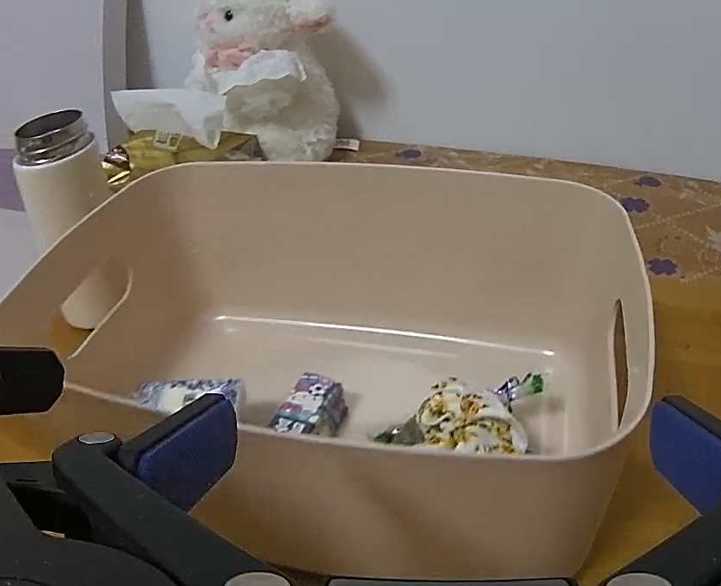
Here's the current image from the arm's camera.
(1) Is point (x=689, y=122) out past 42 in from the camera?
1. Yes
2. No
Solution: 2.
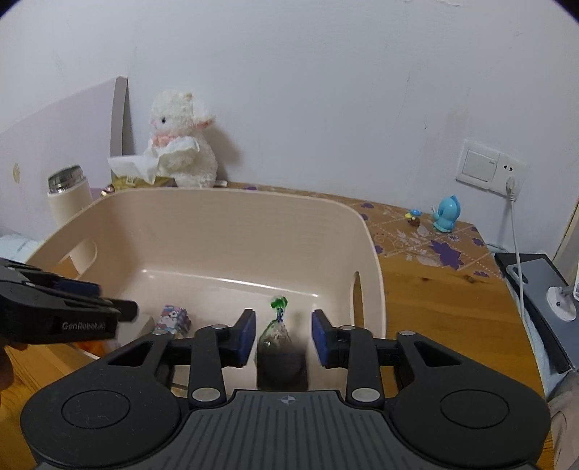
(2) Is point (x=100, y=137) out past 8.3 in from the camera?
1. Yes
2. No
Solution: 1.
